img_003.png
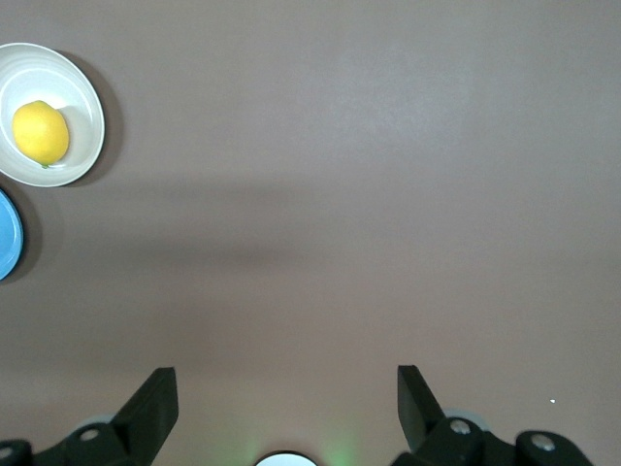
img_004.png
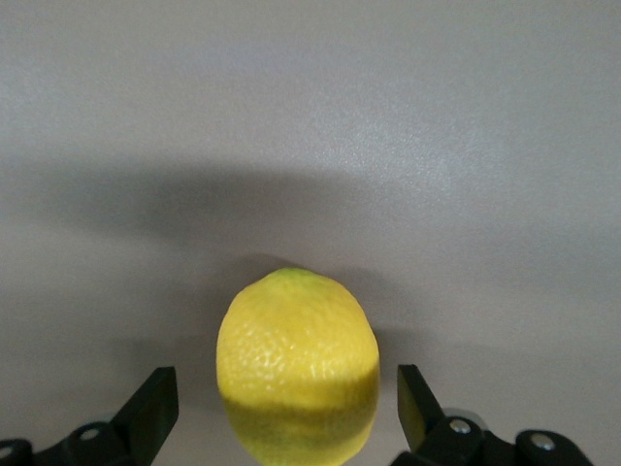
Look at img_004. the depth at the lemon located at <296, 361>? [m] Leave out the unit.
0.120

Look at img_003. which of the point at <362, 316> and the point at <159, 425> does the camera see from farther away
point at <362, 316>

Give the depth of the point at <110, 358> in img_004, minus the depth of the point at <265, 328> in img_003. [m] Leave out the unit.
-0.452

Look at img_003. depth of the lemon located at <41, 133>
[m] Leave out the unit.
0.505

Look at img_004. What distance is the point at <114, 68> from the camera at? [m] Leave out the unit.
0.151

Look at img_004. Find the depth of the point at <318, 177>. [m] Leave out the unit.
0.157

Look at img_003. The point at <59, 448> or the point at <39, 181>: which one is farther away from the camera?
point at <39, 181>

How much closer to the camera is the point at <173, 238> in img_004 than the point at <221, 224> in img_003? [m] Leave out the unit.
0.425

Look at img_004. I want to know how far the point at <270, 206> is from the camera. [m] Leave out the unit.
0.158

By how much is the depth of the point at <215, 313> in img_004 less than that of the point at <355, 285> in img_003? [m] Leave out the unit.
0.436

